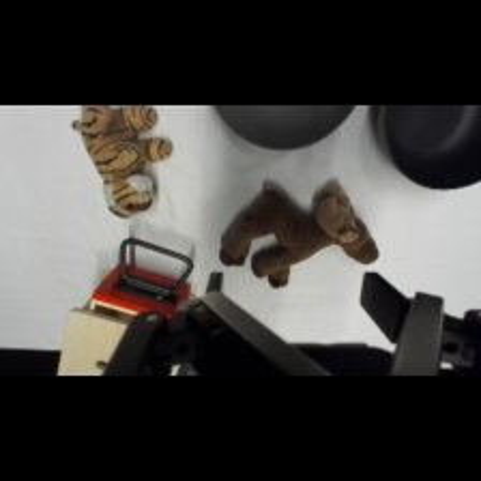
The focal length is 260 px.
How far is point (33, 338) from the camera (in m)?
0.467
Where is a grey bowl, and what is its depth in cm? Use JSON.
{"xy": [282, 123], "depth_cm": 33.0}
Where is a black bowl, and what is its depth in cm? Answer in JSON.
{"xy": [430, 144], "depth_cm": 35.1}
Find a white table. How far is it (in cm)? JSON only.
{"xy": [44, 215], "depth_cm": 38.3}
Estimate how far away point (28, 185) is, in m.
0.366
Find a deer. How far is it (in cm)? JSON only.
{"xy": [295, 235], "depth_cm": 35.2}
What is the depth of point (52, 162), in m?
0.354
